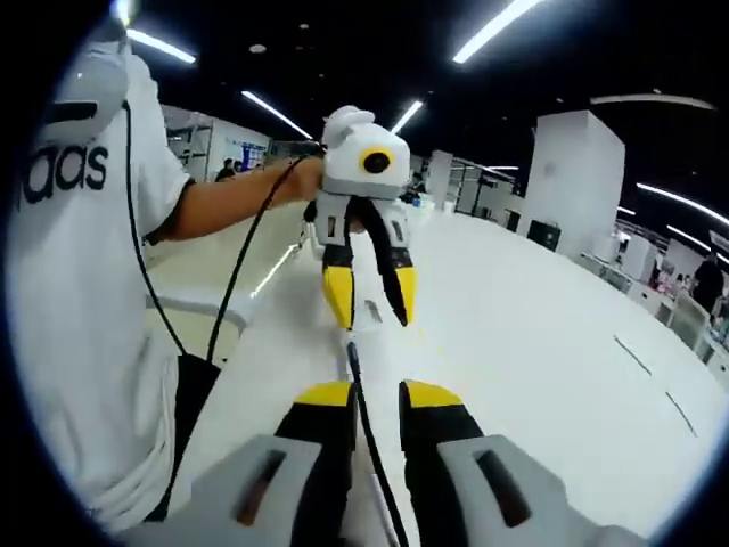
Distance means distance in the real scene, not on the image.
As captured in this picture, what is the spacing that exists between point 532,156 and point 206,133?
19.653 ft

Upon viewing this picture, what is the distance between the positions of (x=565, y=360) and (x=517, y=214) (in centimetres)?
374.9

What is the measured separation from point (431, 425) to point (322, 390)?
4.8 centimetres

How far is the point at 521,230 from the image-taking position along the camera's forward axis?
305.7 cm

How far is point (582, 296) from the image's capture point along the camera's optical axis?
466 mm

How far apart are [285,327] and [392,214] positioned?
0.152 metres

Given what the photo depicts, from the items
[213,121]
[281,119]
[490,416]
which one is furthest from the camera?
[281,119]

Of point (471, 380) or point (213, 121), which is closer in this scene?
point (471, 380)

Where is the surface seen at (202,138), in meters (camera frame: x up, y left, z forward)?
(2.816, 3.494, 3.224)

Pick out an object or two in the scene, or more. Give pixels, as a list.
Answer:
- white shirt [81,274]
- adapter [371,312]
- black cord [230,285]
- cable [365,416]

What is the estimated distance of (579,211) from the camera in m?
1.996

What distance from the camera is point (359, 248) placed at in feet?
1.596

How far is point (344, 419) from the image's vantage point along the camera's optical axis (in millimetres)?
74

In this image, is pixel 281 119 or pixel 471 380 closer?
pixel 471 380

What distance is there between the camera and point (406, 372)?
0.626ft

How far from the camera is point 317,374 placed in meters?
0.172

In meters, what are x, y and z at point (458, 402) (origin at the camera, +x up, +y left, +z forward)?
(-0.049, -0.032, 0.083)

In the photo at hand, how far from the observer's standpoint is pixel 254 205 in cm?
26.7
